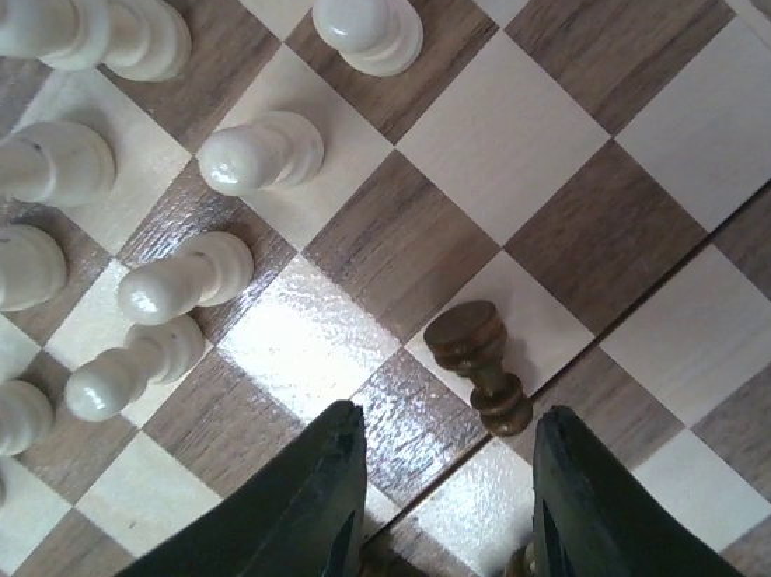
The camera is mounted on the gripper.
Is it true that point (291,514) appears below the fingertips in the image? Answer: Yes.
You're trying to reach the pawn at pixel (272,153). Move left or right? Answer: Easy: left.
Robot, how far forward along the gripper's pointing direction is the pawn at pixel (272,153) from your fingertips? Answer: 1.7 cm forward.
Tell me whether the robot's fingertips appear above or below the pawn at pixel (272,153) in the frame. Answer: In the frame, the robot's fingertips are below the pawn at pixel (272,153).
